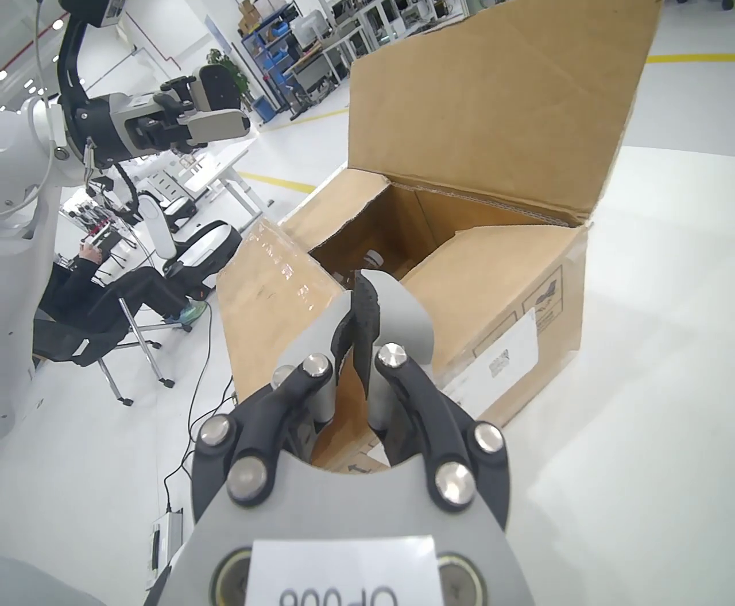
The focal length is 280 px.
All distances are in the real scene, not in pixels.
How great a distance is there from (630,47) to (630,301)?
0.735 ft

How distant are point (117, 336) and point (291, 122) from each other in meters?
4.47

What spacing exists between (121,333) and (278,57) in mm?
5085

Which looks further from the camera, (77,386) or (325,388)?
(77,386)

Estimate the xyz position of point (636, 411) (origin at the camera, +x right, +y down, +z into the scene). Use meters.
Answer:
(0.221, 0.096, 0.199)

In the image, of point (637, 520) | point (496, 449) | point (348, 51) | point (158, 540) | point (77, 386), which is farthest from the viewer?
point (348, 51)

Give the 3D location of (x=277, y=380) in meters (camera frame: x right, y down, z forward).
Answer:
(-0.024, 0.027, 0.082)

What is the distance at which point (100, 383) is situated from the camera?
7.339ft

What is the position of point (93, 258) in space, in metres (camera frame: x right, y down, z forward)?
(-1.595, -0.190, 1.583)

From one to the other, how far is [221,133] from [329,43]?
5.41m

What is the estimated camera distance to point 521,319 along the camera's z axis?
0.16 metres

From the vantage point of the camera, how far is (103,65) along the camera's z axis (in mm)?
4412

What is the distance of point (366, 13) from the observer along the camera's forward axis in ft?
12.34

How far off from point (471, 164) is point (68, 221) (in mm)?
5733

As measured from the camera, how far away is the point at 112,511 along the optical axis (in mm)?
1288

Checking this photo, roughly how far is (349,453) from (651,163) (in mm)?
478

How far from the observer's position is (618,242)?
28.3 centimetres

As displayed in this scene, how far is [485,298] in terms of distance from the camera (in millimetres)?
155

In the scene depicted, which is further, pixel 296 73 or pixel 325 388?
pixel 296 73

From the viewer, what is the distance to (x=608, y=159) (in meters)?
0.14

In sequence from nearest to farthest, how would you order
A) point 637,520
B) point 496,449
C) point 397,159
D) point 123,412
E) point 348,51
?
point 496,449 < point 637,520 < point 397,159 < point 123,412 < point 348,51

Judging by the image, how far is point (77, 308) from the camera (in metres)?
1.51

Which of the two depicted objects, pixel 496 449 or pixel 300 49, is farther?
pixel 300 49
